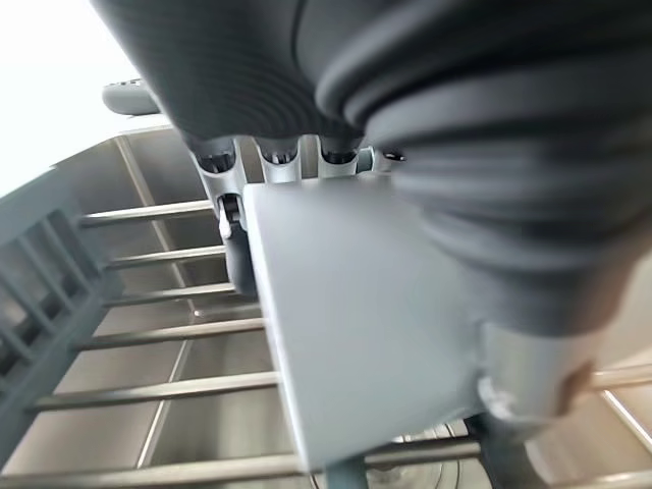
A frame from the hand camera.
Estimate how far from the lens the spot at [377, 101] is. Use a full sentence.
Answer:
The spot at [377, 101] has a depth from the camera of 6.0 centimetres.
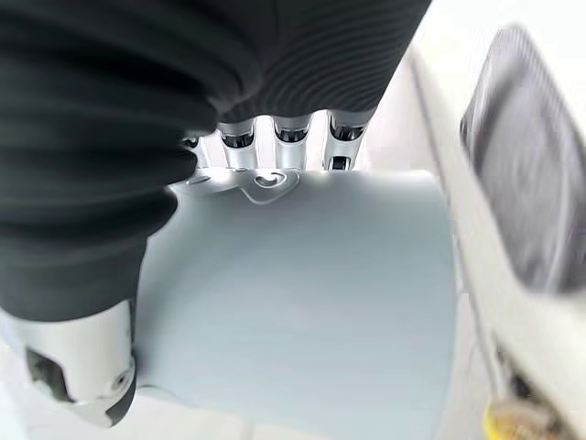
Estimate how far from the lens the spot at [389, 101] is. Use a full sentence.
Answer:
The spot at [389, 101] has a depth from the camera of 62.4 centimetres.
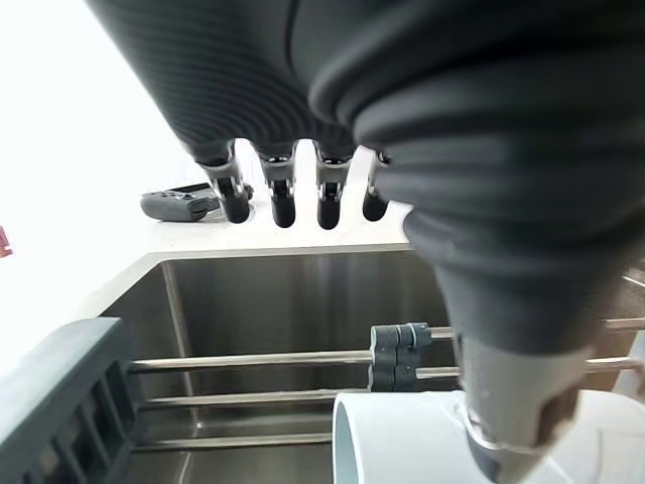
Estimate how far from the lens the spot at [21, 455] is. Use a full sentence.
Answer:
The spot at [21, 455] has a depth from the camera of 10.4 centimetres.
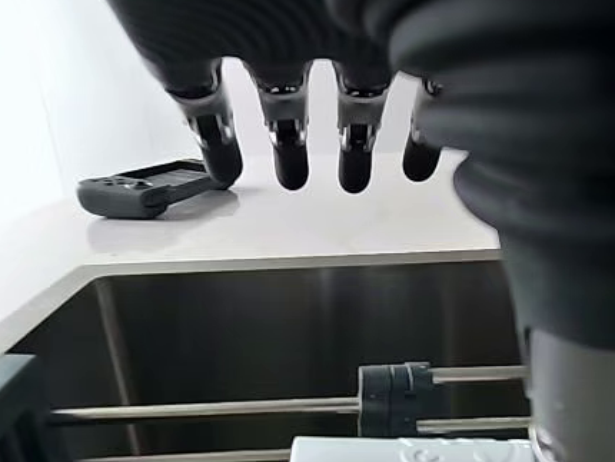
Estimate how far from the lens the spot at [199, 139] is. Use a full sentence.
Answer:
The spot at [199, 139] has a depth from the camera of 16.7 centimetres.
